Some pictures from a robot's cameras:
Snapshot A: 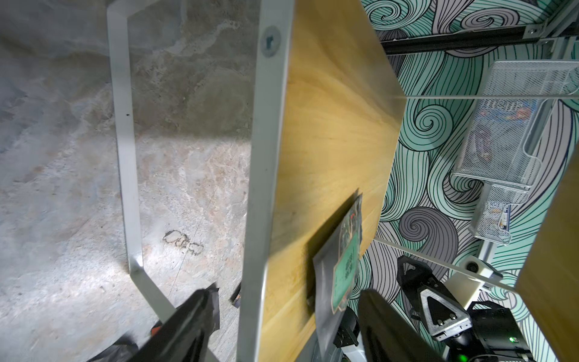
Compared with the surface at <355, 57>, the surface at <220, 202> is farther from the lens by 15.8 centimeters.
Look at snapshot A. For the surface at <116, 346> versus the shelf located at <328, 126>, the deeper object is the surface at <116, 346>.
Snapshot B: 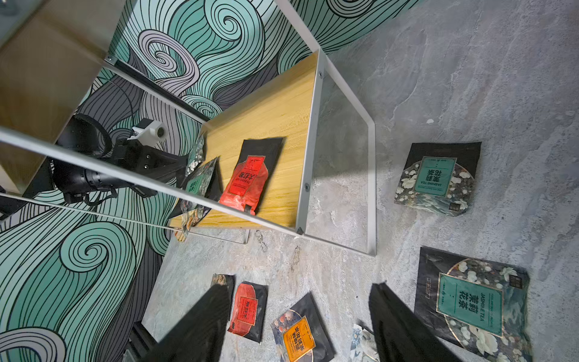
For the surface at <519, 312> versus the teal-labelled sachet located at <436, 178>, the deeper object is the teal-labelled sachet located at <436, 178>.
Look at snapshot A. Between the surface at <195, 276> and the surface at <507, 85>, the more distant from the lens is the surface at <507, 85>.
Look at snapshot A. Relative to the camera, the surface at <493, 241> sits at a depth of 54.7 centimeters.
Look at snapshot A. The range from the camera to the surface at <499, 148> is 51.1 centimeters.
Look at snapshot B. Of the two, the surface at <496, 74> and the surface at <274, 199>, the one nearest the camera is the surface at <274, 199>.
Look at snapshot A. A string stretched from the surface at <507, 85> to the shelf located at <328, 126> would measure 69.1 centimeters.
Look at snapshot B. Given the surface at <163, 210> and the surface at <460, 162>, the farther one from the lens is the surface at <163, 210>.
